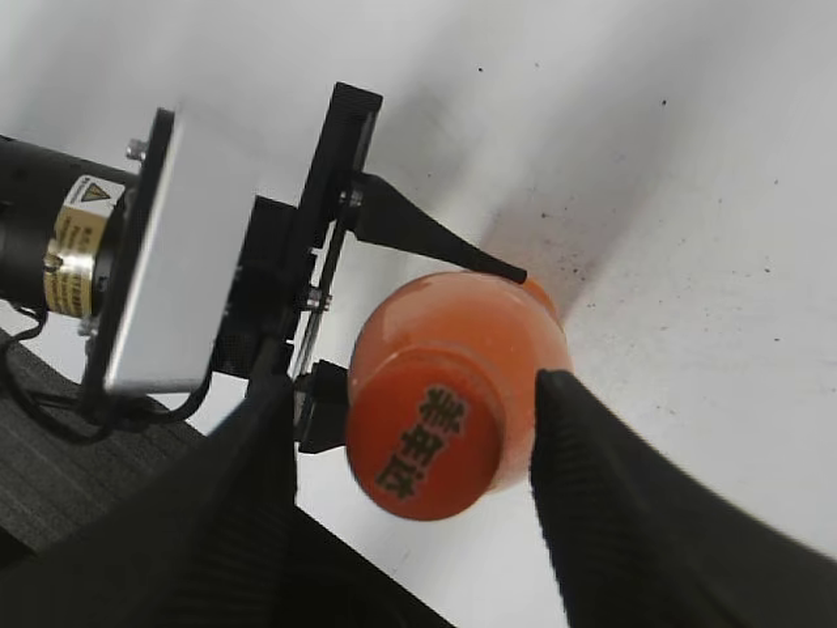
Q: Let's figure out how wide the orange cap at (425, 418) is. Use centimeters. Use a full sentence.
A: A gripper closing on the orange cap at (425, 418) needs an opening of about 2.9 cm.
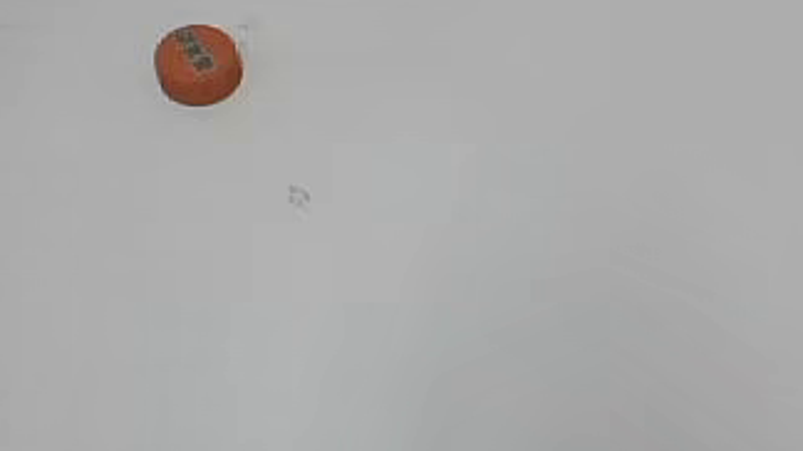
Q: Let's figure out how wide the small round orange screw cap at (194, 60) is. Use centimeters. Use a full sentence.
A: A gripper closing on the small round orange screw cap at (194, 60) needs an opening of about 2.9 cm.
